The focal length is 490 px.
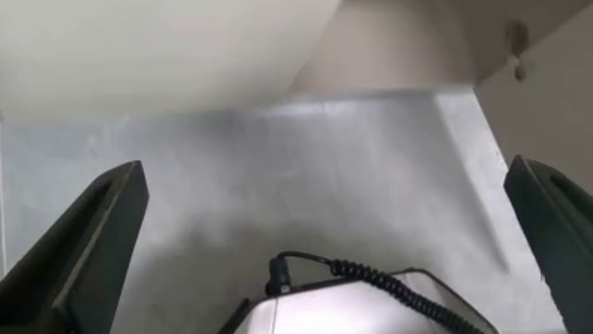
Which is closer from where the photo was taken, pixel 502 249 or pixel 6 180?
pixel 6 180

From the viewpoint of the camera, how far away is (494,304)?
0.933 metres

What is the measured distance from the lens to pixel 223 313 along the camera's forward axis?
2.583ft

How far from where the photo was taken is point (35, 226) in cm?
73.6

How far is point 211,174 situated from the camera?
839 millimetres

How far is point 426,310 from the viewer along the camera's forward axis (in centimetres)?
61.4

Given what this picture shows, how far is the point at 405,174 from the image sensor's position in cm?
95.2

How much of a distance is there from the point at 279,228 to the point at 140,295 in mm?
256

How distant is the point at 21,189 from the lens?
29.31 inches

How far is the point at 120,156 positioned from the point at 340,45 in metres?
0.417

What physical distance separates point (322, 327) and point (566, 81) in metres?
0.507

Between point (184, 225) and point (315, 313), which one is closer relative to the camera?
point (315, 313)

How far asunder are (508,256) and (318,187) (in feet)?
1.378

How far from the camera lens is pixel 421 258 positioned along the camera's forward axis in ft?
2.996

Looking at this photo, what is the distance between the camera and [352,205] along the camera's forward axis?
902mm

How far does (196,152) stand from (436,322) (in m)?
0.474

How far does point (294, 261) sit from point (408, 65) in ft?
1.493

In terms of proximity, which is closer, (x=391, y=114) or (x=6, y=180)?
(x=6, y=180)

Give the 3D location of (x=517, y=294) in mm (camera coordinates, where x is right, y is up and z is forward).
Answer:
(439, -254, 954)

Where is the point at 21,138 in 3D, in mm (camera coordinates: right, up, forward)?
(-432, 44, 759)

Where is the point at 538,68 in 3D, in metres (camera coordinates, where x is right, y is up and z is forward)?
(0.378, 0.154, 0.770)
